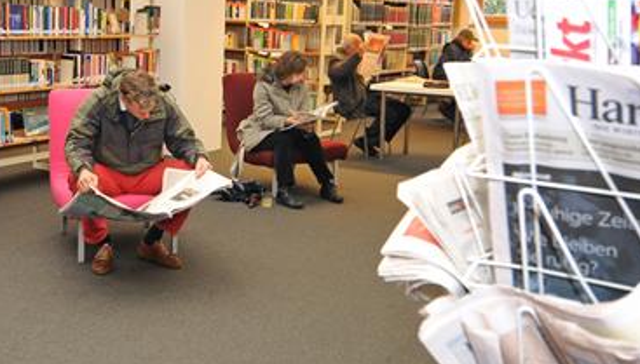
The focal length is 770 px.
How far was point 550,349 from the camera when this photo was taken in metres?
0.85

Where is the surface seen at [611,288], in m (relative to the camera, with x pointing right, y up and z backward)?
(0.31, -0.11, -0.88)

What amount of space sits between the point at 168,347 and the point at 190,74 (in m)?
4.25

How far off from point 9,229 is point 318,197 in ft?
7.37

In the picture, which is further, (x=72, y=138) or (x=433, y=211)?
(x=72, y=138)

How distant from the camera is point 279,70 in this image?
5423 mm

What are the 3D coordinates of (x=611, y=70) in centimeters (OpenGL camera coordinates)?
(28, 11, -78)

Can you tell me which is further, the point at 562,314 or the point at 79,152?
the point at 79,152

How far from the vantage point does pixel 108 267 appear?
149 inches

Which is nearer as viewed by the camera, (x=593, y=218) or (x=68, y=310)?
(x=593, y=218)

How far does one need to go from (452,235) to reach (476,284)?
7 cm

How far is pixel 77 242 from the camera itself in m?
4.08

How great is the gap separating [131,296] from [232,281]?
55cm

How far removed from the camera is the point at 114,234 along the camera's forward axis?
4394 mm

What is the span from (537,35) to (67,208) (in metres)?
2.86

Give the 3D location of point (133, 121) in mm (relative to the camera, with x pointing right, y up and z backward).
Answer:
(-978, 319, -3922)

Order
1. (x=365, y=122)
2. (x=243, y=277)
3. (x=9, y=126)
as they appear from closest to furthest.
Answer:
1. (x=243, y=277)
2. (x=9, y=126)
3. (x=365, y=122)

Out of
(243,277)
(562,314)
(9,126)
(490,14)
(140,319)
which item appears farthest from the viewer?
(9,126)

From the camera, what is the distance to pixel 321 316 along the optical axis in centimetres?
350

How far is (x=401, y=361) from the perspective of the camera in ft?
10.1

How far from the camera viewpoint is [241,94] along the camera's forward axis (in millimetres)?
5560

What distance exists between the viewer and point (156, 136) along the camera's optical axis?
3998 millimetres

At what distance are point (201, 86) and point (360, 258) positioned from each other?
10.9 feet
